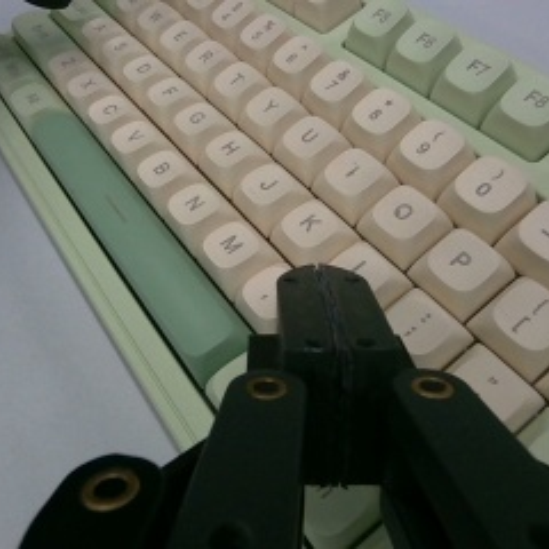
Is a small leftward camera yaw a good way to centre the green space bar?

yes

Which side of the green space bar do I nudge, right or left, so it ends up closer to the middle of the image?

left

